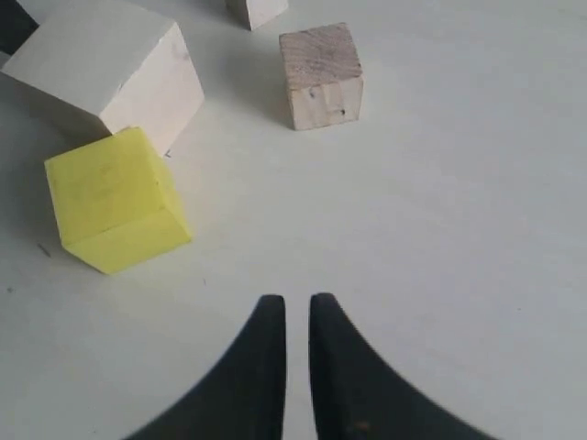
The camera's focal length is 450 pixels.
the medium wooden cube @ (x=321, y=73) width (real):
5.0 centimeters.
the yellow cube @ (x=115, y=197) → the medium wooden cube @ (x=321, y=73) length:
15.1 centimeters.
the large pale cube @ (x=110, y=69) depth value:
27.0 centimeters.
